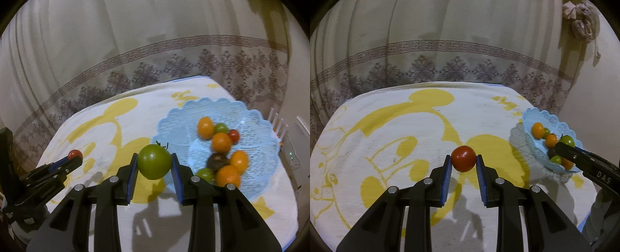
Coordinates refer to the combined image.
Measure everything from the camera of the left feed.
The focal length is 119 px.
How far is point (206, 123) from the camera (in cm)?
21.0
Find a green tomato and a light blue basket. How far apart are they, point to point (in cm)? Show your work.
Green tomato: at (154, 164), depth ≈ 10.2 cm
Light blue basket: at (193, 112), depth ≈ 24.1 cm
Offset in the image plane ≈ 10.6 cm
Depth offset = 24.1 - 10.2 = 13.9 cm
Straight-line distance = √(offset in the image plane² + depth offset²) = √(10.6² + 13.9²) = 17.5 cm
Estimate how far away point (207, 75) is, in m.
0.522
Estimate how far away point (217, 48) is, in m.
0.391
